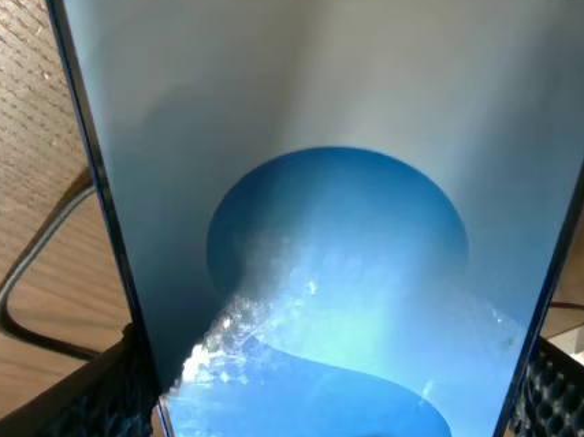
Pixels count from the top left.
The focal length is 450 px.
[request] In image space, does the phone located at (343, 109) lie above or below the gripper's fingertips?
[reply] above
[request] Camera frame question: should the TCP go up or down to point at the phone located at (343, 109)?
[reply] up
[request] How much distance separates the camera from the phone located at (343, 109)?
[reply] approximately 0.064 m
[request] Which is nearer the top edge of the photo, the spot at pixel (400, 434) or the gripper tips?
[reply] the gripper tips
